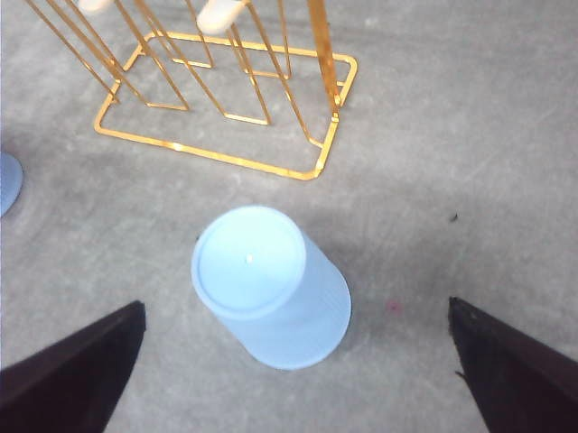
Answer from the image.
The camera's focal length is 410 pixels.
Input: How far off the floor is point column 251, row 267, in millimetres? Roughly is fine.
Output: 108 millimetres
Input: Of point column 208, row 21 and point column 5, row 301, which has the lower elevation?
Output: Point column 5, row 301
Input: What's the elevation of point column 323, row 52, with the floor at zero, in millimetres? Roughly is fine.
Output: 74 millimetres
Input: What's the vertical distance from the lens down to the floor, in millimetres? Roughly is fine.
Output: 285 millimetres
